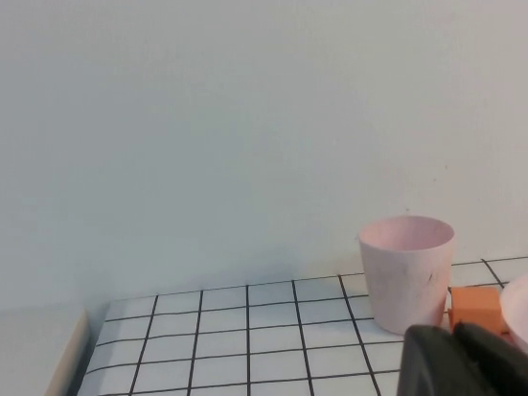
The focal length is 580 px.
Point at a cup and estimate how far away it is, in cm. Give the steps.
Location: (418, 289)
Edges: (366, 280), (449, 267)
Apparent span = sqrt((449 - 366)**2 + (280 - 267)**2) = 84 px
Physical span ~ 6.9 cm
Distance = focal length * physical span / apparent span = 580 * 6.9 / 84 = 47.6 cm
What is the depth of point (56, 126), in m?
0.58
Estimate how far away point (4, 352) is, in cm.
58.6
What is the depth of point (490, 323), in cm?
47.7
